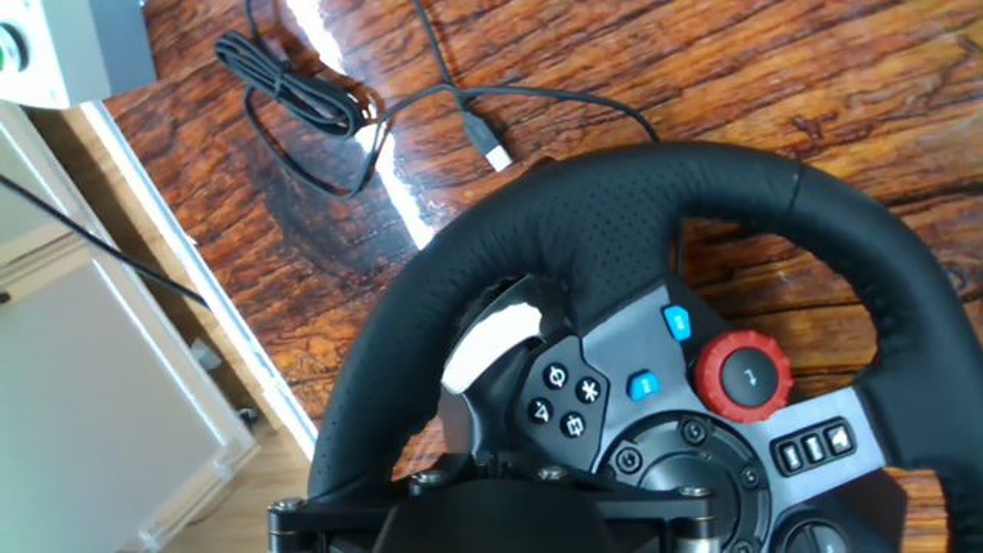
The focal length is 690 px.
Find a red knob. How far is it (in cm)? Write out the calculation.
Position in the image: (742, 375)
Opposite edges: (700, 359), (787, 392)
Apparent span = √((787 − 700)² + (392 − 359)²) = 93 px
Physical span ≈ 3.6 cm
Depth = focal length × physical span ÷ apparent span = 690 × 3.6 ÷ 93 = 26.7 cm
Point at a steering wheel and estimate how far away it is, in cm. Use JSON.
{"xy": [575, 228], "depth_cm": 25.4}
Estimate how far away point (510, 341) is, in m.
0.290
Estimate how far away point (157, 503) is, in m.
1.899
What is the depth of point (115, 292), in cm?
196.2
